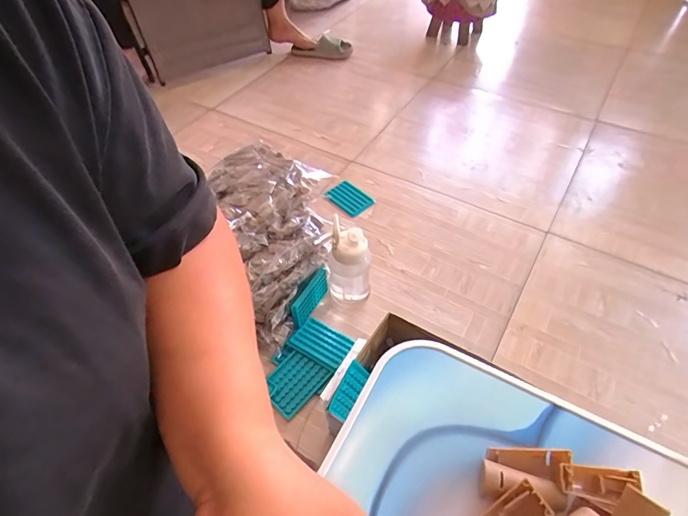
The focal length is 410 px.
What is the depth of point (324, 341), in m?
0.893
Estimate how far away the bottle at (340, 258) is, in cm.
89.4
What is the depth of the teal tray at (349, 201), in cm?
118.1
